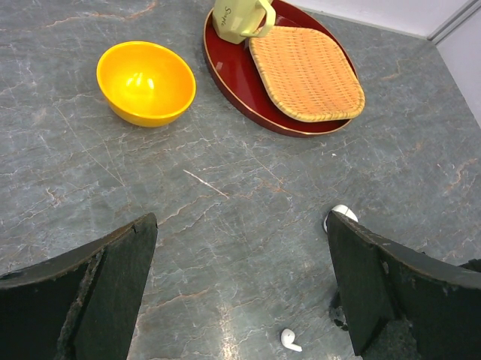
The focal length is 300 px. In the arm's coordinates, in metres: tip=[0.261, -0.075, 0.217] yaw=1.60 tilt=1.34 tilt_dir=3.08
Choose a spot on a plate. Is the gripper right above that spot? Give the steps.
Plate: at (231, 65)
Where the gripper would land: (176, 274)
Gap right in the picture ≈ 0.056 m
Gap up in the picture ≈ 0.328 m
Picture right, in the arm's axes = (cos(yaw), sin(yaw)) = (cos(1.60), sin(1.60)) = (-0.029, 1.000)
Picture up, in the arm's axes = (-sin(yaw), cos(yaw)) = (-1.000, -0.029)
Move = gap right × picture right + gap up × picture up = 0.056 × (-0.029, 1.000) + 0.328 × (-1.000, -0.029) = (-0.330, 0.046) m
Goal = tip + move = (0.261, -0.075) + (-0.330, 0.046) = (-0.069, -0.029) m
Distance to move = √((-0.330)² + 0.046²) = 0.333 m
Lined up (within 0.02 m)? 0.333 ≥ 0.02, so no
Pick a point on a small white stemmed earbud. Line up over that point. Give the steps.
Small white stemmed earbud: at (288, 337)
Where the gripper would land: (176, 274)
Gap right in the picture ≈ 0.131 m
Gap up in the picture ≈ -0.065 m
Picture right, in the arm's axes = (cos(yaw), sin(yaw)) = (cos(1.60), sin(1.60)) = (-0.029, 1.000)
Picture up, in the arm's axes = (-sin(yaw), cos(yaw)) = (-1.000, -0.029)
Move = gap right × picture right + gap up × picture up = 0.131 × (-0.029, 1.000) + (-0.065) × (-1.000, -0.029) = (0.061, 0.133) m
Goal = tip + move = (0.261, -0.075) + (0.061, 0.133) = (0.322, 0.058) m
Distance to move = √(0.061² + 0.133²) = 0.146 m
Lined up to begin with (within 0.02 m)? 0.146 ≥ 0.02, so no
